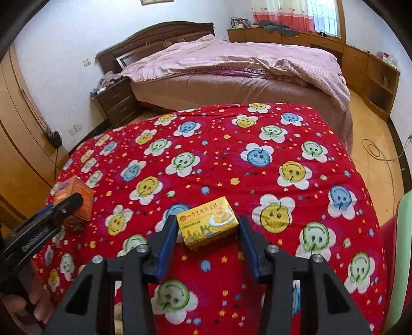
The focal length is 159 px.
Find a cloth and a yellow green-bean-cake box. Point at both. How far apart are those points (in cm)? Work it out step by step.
Cloth: at (232, 155), depth ≈ 18.0 cm
Yellow green-bean-cake box: at (209, 221), depth ≈ 11.2 cm
Offset in the image plane ≈ 6.4 cm
Depth offset = 18.0 - 11.2 = 6.8 cm
Distance = sqrt(offset in the image plane^2 + depth offset^2) = sqrt(6.4^2 + 6.8^2) = 9.3 cm
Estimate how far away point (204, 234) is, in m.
0.107
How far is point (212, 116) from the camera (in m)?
0.243
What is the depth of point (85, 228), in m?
0.153
